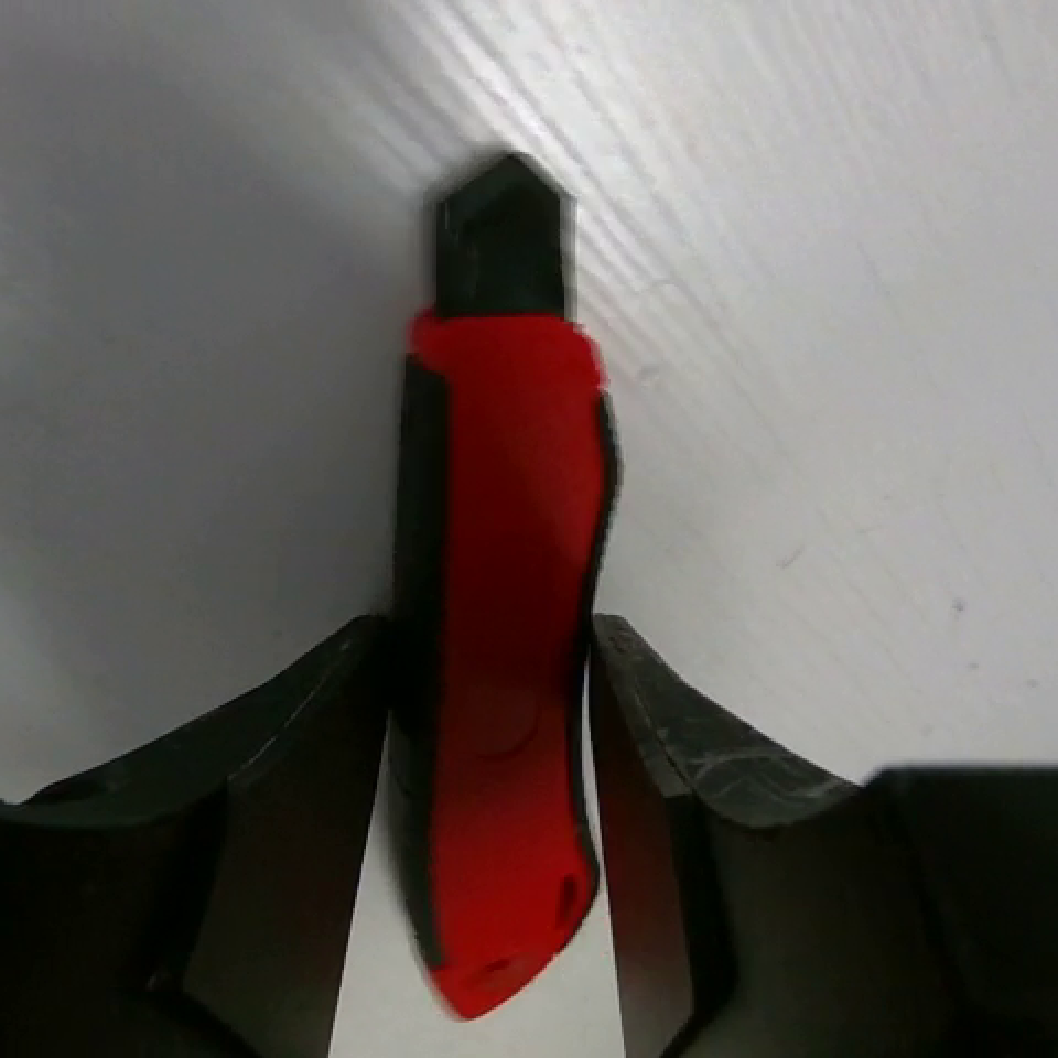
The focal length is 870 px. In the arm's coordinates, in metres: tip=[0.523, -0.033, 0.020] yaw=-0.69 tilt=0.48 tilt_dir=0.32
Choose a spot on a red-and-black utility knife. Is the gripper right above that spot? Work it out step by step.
Red-and-black utility knife: at (497, 664)
Spot straight below the gripper: (481, 634)
Error right in the image ≈ -0.002 m
Error up in the image ≈ 0.005 m, after correcting for the viewing angle (in raw pixels, the point is below the landing spot)
Image right, in the arm's axes = (cos(yaw), sin(yaw)) = (cos(-0.69), sin(-0.69)) = (0.771, -0.637)
Image up, in the arm's axes = (-sin(yaw), cos(yaw)) = (0.637, 0.771)
Move = error right × image right + error up × image up = -0.002 × (0.771, -0.637) + 0.005 × (0.637, 0.771) = (0.002, 0.005) m
Target = tip + move = (0.523, -0.033) + (0.002, 0.005) = (0.525, -0.028) m
Distance to move = √(0.002² + 0.005²) = 0.005 m
Lined up (within 0.02 m)? 0.005 < 0.02, so yes
